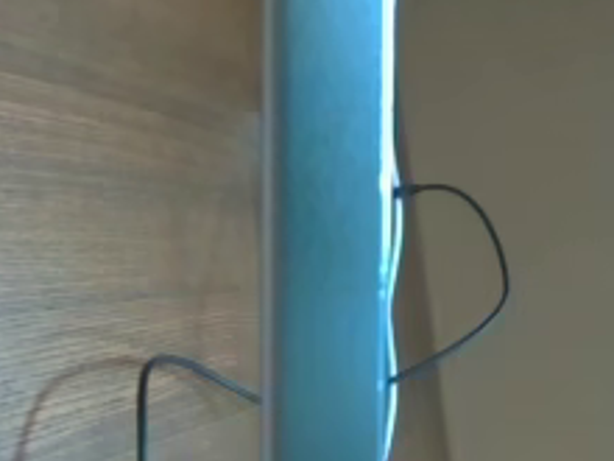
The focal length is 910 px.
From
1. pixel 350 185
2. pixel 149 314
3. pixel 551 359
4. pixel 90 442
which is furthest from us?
pixel 551 359

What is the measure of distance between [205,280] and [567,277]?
586mm

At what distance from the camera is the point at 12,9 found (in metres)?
0.39

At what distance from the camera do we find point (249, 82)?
627mm

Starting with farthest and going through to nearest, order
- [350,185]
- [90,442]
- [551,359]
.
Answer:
[551,359], [90,442], [350,185]

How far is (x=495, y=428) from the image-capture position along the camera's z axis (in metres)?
1.02

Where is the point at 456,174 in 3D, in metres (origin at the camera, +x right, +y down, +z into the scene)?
(0.172, -0.063, 1.039)

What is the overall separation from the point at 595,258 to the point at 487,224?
12.6cm

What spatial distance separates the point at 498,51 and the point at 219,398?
2.100 feet

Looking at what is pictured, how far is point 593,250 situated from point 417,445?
0.950 feet

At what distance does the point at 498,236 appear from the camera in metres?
1.02

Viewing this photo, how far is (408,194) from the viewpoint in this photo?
1048mm

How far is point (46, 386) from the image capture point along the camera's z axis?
37.2 cm

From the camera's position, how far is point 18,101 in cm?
38.4

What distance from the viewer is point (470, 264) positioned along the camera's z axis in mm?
1037

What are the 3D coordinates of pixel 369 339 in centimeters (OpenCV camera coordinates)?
(0.4, 0.8, 6.2)

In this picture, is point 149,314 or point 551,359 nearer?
point 149,314

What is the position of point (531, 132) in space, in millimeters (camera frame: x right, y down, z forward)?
(251, -108, 1005)

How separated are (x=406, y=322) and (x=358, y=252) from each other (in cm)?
89.5

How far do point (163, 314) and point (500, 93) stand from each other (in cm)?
64.9

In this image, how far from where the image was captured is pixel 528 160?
1006 millimetres

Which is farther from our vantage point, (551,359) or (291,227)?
(551,359)
